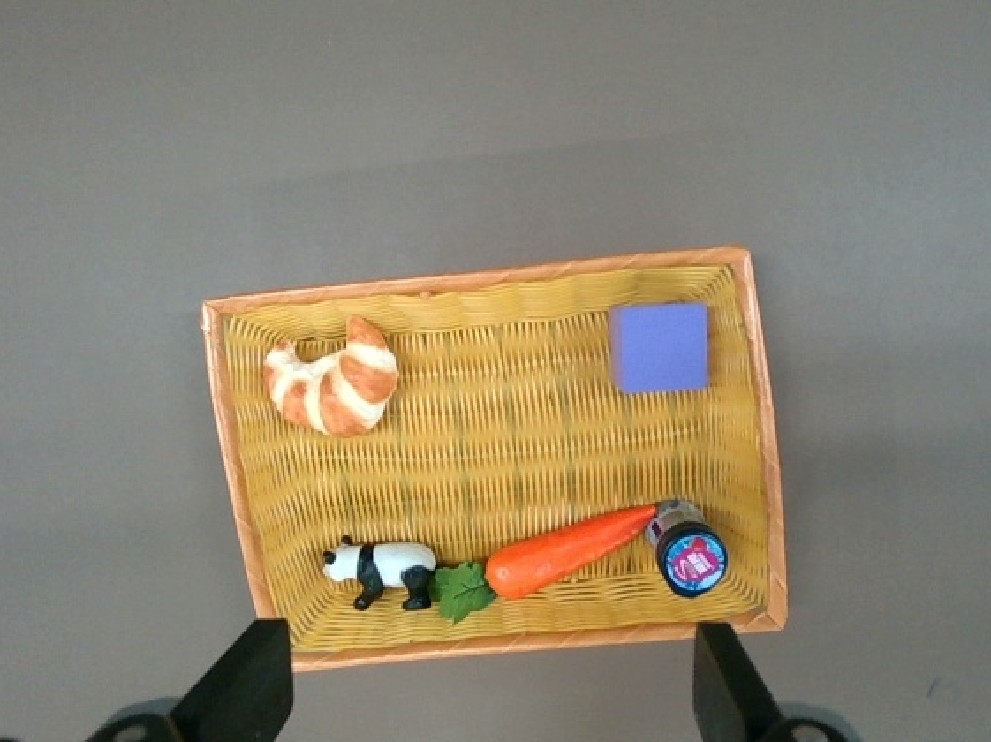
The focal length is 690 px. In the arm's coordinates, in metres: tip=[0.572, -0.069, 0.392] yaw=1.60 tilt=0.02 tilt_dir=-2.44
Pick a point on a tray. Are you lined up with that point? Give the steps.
Tray: at (507, 439)
Where the gripper would land: (529, 444)
Error right in the picture ≈ -0.018 m
Error up in the picture ≈ 0.006 m
Picture right, in the arm's axes = (cos(yaw), sin(yaw)) = (cos(1.60), sin(1.60)) = (-0.029, 1.000)
Picture up, in the arm's axes = (-sin(yaw), cos(yaw)) = (-1.000, -0.029)
Move = error right × picture right + error up × picture up = -0.018 × (-0.029, 1.000) + 0.006 × (-1.000, -0.029) = (-0.005, -0.018) m
New position = tip + move = (0.572, -0.069) + (-0.005, -0.018) = (0.567, -0.087) m
Distance to move = √((-0.005)² + (-0.018)²) = 0.019 m
Lined up (within 0.02 m)? 0.019 < 0.02, so yes
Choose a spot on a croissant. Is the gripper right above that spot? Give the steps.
Croissant: at (336, 394)
Where the gripper would land: (529, 444)
Error right in the picture ≈ -0.140 m
Error up in the picture ≈ 0.046 m
Picture right, in the arm's axes = (cos(yaw), sin(yaw)) = (cos(1.60), sin(1.60)) = (-0.029, 1.000)
Picture up, in the arm's axes = (-sin(yaw), cos(yaw)) = (-1.000, -0.029)
Move = error right × picture right + error up × picture up = -0.140 × (-0.029, 1.000) + 0.046 × (-1.000, -0.029) = (-0.042, -0.141) m
New position = tip + move = (0.572, -0.069) + (-0.042, -0.141) = (0.530, -0.210) m
Distance to move = √((-0.042)² + (-0.141)²) = 0.147 m
Lined up (within 0.02 m)? 0.147 ≥ 0.02, so no
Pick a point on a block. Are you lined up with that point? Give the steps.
Block: at (658, 338)
Where the gripper would land: (529, 444)
Error right in the picture ≈ 0.093 m
Error up in the picture ≈ 0.082 m
Picture right, in the arm's axes = (cos(yaw), sin(yaw)) = (cos(1.60), sin(1.60)) = (-0.029, 1.000)
Picture up, in the arm's axes = (-sin(yaw), cos(yaw)) = (-1.000, -0.029)
Move = error right × picture right + error up × picture up = 0.093 × (-0.029, 1.000) + 0.082 × (-1.000, -0.029) = (-0.085, 0.091) m
New position = tip + move = (0.572, -0.069) + (-0.085, 0.091) = (0.487, 0.022) m
Distance to move = √((-0.085)² + 0.091²) = 0.125 m
Lined up (within 0.02 m)? 0.125 ≥ 0.02, so no
